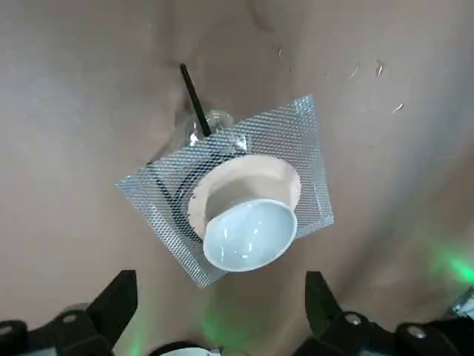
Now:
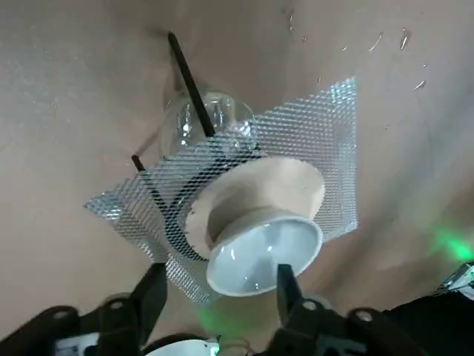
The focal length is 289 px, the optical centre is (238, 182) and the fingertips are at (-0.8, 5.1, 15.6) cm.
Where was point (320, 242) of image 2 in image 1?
[294, 224]
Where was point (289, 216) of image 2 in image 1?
[267, 199]
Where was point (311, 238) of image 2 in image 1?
[287, 220]
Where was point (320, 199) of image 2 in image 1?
[297, 192]
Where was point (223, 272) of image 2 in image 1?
[216, 247]
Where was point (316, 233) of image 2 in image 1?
[292, 217]
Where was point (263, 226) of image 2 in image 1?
[247, 207]
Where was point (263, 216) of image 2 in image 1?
[247, 199]
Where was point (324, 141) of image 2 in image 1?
[295, 143]
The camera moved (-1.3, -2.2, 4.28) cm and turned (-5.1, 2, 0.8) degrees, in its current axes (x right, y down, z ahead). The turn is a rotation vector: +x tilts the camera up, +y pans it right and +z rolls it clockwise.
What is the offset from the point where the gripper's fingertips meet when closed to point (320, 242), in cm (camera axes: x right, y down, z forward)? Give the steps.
Match in image 1: (294, 224)
Lens distortion: small
With the camera's turn undone = (294, 224) rotated by (5.1, -2, -0.8) degrees = (284, 197)
Disparity in y = 197 − 242 = -45 px
Pixels from centre = 197 − 182 = 15 px
Depth = (focal length × move down − pixels from centre × move ahead) ÷ disparity = (289 × (-2.2) − 15 × 4.28) ÷ (-45) = (-635.8 − 64.2) ÷ (-45) = -700 ÷ (-45) = 15.6 cm
Right of the camera = (x − centre x) × depth ÷ focal length = (320 − 238) × 15.6 ÷ 289 = 4.4 cm
Down from the camera = (y − centre y) × depth ÷ focal length = (242 − 182) × 15.6 ÷ 289 = 3.2 cm
From the fingertips = (right, down, depth) − fingertips = (4.4, 3.2, 15.6) − (-0.8, 5.1, 15.6) = (5.2, -1.9, 0.0) cm
Between the fingers? no
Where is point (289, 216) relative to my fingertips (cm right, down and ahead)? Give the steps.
Match in image 1: (267, 199)
Lens distortion: small
With the camera's turn undone = (267, 199) rotated by (5.1, -2, -0.8) degrees = (257, 173)
Disparity in y = 173 − 216 = -43 px
Pixels from centre = 173 − 182 = -9 px
Depth = (focal length × move down − pixels from centre × move ahead) ÷ disparity = (289 × (-2.2) − (-9) × 4.28) ÷ (-43) = (-635.8 − (-38.52)) ÷ (-43) = -597.28 ÷ (-43) = 13.9 cm
Right of the camera = (x − centre x) × depth ÷ focal length = (289 − 238) × 13.9 ÷ 289 = 2.5 cm
Down from the camera = (y − centre y) × depth ÷ focal length = (216 − 182) × 13.9 ÷ 289 = 1.6 cm
From the fingertips = (right, down, depth) − fingertips = (2.5, 1.6, 13.9) − (-0.8, 5.1, 15.6) = (3.3, -3.5, -1.7) cm
Between the fingers? no
